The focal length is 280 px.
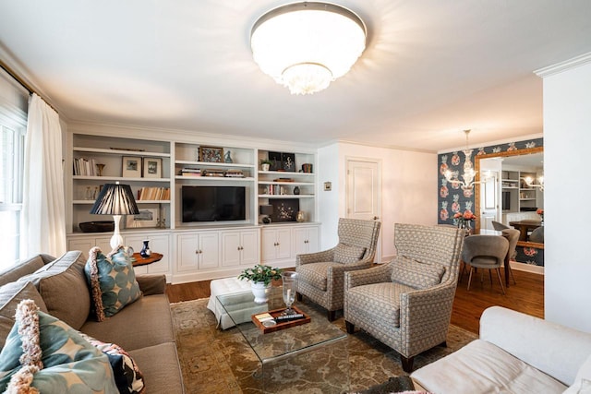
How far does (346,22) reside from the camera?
5.06ft

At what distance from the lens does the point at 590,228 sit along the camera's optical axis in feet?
6.53

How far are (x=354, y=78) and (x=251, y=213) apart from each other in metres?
3.24

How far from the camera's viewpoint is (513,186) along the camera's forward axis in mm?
4938

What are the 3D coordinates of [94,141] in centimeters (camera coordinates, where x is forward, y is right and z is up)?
(410, -294, 81)

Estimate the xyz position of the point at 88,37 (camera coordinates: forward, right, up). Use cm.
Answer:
(180, -134, 103)

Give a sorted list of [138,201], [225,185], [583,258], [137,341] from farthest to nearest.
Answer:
[225,185]
[138,201]
[583,258]
[137,341]

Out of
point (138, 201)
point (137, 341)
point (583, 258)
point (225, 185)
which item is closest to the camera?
point (137, 341)

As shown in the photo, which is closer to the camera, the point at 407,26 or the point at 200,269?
the point at 407,26

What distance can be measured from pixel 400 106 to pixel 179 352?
3.21 metres

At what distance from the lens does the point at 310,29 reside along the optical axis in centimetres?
156

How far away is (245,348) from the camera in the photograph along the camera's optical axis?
2.30m

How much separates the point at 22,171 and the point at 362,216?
460cm

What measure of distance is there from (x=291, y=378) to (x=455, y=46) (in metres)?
2.53

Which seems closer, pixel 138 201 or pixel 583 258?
pixel 583 258

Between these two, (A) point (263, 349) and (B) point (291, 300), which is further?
(B) point (291, 300)

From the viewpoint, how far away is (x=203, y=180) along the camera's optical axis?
477 centimetres

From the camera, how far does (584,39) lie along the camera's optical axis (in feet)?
6.00

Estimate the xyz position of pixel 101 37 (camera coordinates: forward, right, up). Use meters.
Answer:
(1.80, -1.25, 1.03)

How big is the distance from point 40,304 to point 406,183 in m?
5.61

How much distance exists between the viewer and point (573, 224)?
2066 mm

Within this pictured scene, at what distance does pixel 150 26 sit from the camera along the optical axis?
66.8 inches

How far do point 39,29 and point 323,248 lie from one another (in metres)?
4.64
